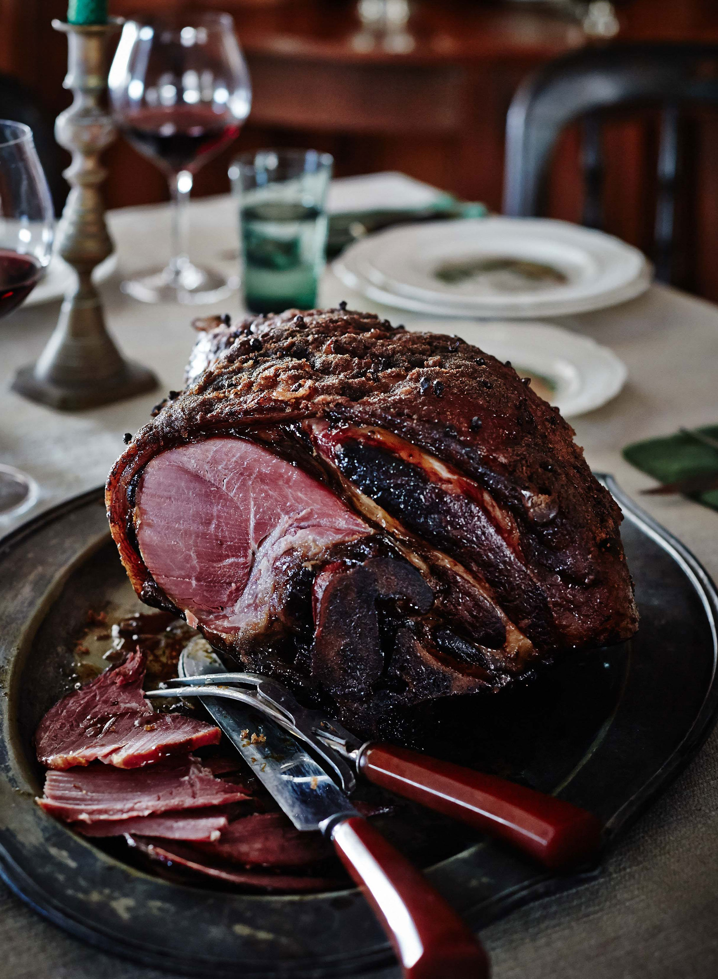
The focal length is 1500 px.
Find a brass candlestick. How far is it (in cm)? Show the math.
Pixel: (83, 247)
Edge pixels: (77, 408), (86, 26)
Span in pixels = sqrt((86 - 77)^2 + (408 - 26)^2) = 382 px
Actual span ≈ 25.4 cm
Distance from the camera = focal length * actual span / span in pixels = 1500 * 25.4 / 382 = 99.7 cm
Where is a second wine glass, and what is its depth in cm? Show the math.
Pixel: (180, 124)
Edge pixels: (180, 13), (180, 301)
Span in pixels = 301 - 13 = 288 px
Actual span ≈ 22.1 cm
Distance from the camera = focal length * actual span / span in pixels = 1500 * 22.1 / 288 = 115.1 cm
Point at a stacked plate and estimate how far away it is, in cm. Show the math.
Pixel: (495, 267)
Edge pixels: (334, 267), (650, 270)
Span in pixels = sqrt((650 - 334)^2 + (270 - 267)^2) = 316 px
Actual span ≈ 25.4 cm
Distance from the camera = focal length * actual span / span in pixels = 1500 * 25.4 / 316 = 120.6 cm
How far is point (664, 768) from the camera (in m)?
0.664
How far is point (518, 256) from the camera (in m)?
1.252
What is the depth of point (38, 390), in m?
1.012
